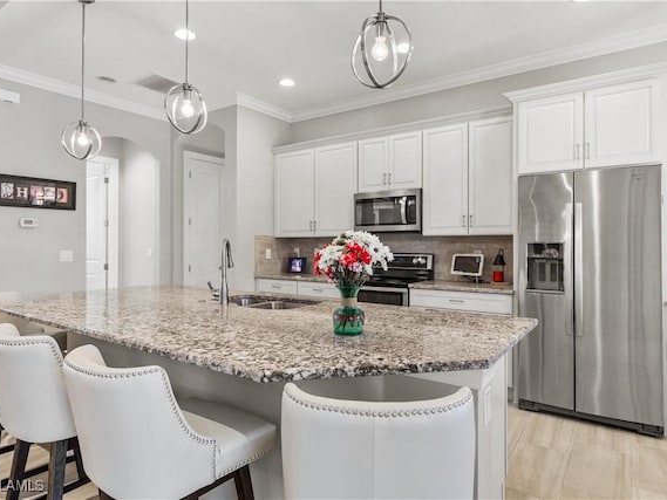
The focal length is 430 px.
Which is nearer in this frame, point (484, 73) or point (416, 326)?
point (416, 326)

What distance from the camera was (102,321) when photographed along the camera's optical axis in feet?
6.18

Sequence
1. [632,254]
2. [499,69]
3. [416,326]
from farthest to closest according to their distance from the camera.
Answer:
[499,69] > [632,254] > [416,326]

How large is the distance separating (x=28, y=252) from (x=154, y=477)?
3831mm

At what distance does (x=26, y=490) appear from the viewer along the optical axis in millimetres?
2132

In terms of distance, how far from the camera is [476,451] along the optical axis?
1.41 meters

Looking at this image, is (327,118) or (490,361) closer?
(490,361)

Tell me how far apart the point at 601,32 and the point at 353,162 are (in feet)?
7.63

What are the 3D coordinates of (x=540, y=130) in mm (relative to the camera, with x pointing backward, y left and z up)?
(-3211, -1554, 895)

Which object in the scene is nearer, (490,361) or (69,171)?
(490,361)

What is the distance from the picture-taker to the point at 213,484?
1.32 m

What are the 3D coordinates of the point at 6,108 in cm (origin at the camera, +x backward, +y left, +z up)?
(-395, 296, 128)

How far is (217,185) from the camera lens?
6036 millimetres

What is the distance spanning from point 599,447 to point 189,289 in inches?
116

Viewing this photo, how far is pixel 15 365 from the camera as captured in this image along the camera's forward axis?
57.4 inches

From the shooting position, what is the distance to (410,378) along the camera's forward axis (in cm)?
146

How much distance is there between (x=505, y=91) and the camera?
386 centimetres

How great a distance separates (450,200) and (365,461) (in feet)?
10.6

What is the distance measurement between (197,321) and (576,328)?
2574mm

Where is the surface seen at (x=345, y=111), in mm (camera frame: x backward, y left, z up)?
(-4897, -135, 1570)

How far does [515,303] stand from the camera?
10.8ft

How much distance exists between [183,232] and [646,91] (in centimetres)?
475

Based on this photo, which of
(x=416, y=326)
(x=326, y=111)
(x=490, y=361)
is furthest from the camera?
(x=326, y=111)
